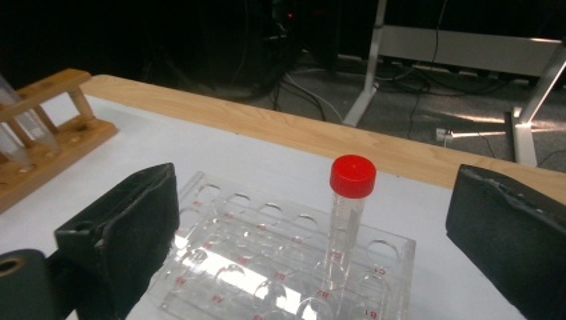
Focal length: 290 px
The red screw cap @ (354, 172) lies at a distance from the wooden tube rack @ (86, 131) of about 14.6 inches.
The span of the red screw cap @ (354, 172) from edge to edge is 0.8 inches.
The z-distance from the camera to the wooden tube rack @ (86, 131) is 14.5 inches.
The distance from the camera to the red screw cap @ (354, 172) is 5.2 inches.
